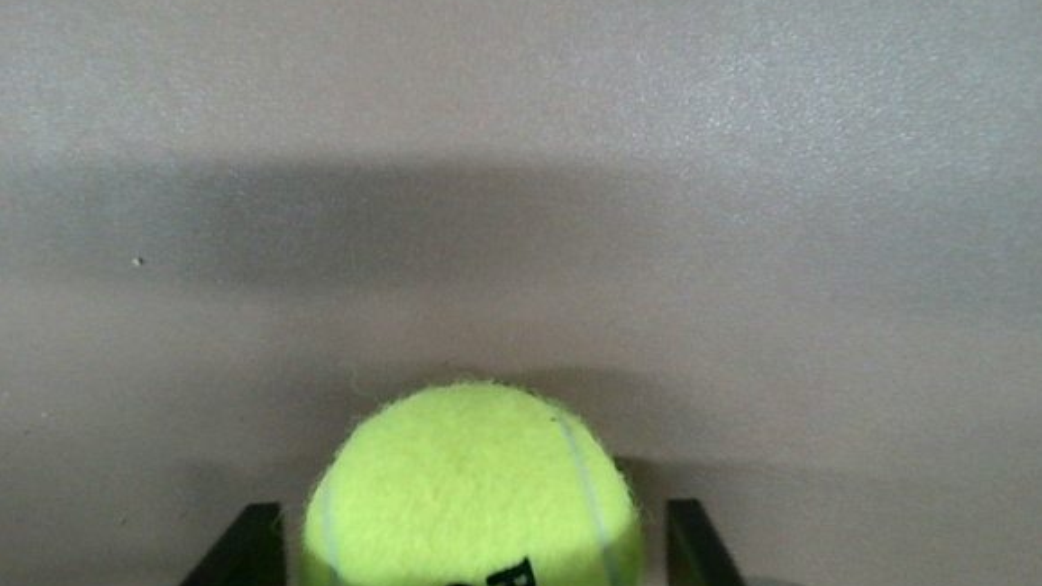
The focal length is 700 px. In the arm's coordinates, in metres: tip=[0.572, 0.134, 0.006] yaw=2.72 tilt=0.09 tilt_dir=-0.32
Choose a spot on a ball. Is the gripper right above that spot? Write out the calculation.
Ball: at (475, 545)
Going straight down, the gripper lands at: (475, 521)
Offset right in the image ≈ 0.007 m
Offset up in the image ≈ 0.018 m (measured parallel to the ground, though from here the point appears below the landing spot)
Image right, in the arm's axes = (cos(yaw), sin(yaw)) = (cos(2.72), sin(2.72)) = (-0.912, 0.409)
Image up, in the arm's axes = (-sin(yaw), cos(yaw)) = (-0.409, -0.912)
Move = offset right × image right + offset up × image up = 0.007 × (-0.912, 0.409) + 0.018 × (-0.409, -0.912) = (-0.014, -0.014) m
Goal = tip + move = (0.572, 0.134) + (-0.014, -0.014) = (0.558, 0.120) m
Length of the move = √((-0.014)² + (-0.014)²) = 0.01980 m
Lined up (within 0.02 m)? 0.01980 < 0.02, so yes
